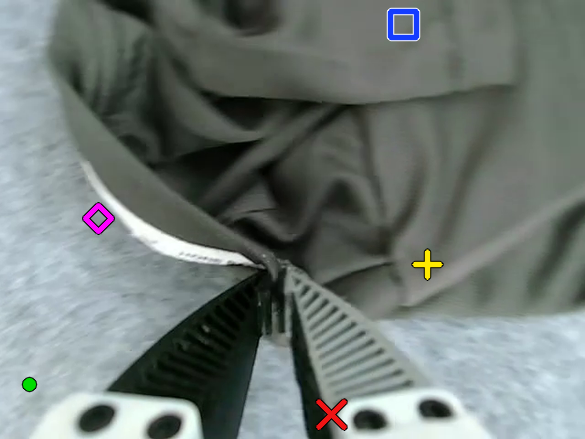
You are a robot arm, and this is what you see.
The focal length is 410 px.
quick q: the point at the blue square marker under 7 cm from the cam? No.
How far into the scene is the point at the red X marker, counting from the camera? 7.4 cm.
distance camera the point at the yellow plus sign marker 12.9 cm.
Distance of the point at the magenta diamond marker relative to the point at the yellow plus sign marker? 10.9 cm.
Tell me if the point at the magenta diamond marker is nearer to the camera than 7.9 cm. No.
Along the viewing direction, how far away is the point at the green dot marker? 14.2 cm.
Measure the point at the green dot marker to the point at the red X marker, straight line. 11.9 cm.
